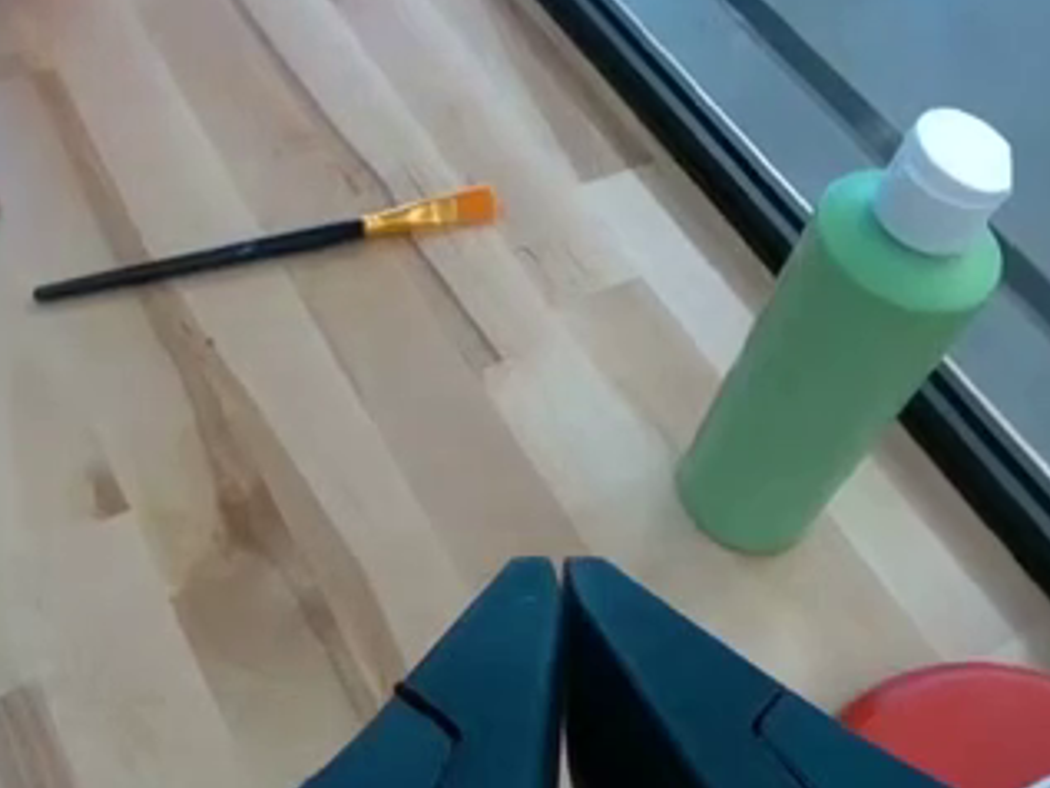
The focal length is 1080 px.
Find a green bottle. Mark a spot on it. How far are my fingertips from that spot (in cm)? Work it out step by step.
Where the fingertips would meet: pixel (583, 613), depth: about 10.9 cm
Green bottle: pixel (892, 269), depth: about 26.7 cm
Ahead = object depth - fingertip depth = 26.7 - 10.9 = 15.8 cm
Right of the fingertips: about 9.2 cm
Down from the fingertips: about -5.8 cm
Straight-line distance = sqrt(ahead^2 + right^2 + down^2) = sqrt(15.8^2 + 9.2^2 + (-5.8)^2) = 19.2 cm
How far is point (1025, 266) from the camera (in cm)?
169.8
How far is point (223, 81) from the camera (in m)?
0.47
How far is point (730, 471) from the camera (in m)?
0.35
